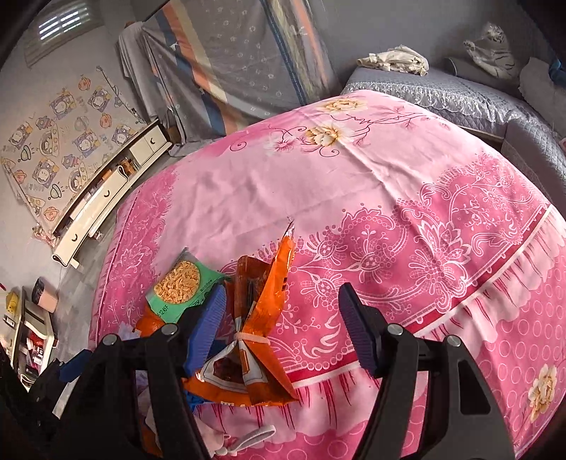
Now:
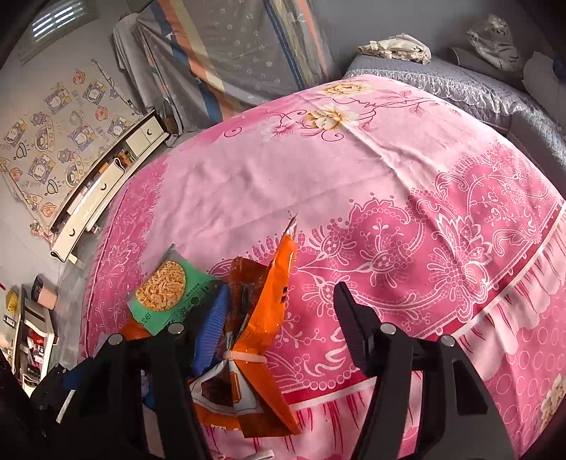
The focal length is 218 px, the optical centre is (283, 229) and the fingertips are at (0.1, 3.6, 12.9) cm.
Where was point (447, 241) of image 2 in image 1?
[427, 243]
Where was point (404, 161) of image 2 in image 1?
[392, 174]
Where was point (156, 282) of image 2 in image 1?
[173, 279]
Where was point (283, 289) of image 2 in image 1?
[283, 279]
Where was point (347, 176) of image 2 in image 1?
[341, 188]
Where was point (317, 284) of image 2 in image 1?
[313, 281]
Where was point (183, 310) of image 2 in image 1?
[197, 304]
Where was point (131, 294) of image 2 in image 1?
[149, 290]
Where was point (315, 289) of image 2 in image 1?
[311, 285]
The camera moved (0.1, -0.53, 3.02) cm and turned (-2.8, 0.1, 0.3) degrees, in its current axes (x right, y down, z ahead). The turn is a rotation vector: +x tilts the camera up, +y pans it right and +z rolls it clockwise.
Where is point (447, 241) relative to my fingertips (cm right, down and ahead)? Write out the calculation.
Match in image 1: (427, 243)
Lens distortion: too large to triangulate
Depth ≈ 13.6 cm
Right of the camera ≈ 12.9 cm
Down from the camera ≈ 0.9 cm
From the fingertips = (right, down, depth) - fingertips = (12.9, 0.9, 13.6) - (0.1, 3.6, 12.9) = (12.8, -2.7, 0.7) cm
Between the fingers? no
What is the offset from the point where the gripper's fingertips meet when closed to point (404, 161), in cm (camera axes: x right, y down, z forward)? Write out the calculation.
Match in image 1: (392, 174)
Lens distortion: too large to triangulate
Depth ≈ 19.9 cm
Right of the camera ≈ 12.9 cm
Down from the camera ≈ -7.4 cm
From the fingertips = (right, down, depth) - fingertips = (12.9, -7.4, 19.9) - (0.1, 3.6, 12.9) = (12.8, -11.0, 7.0) cm
Between the fingers? no
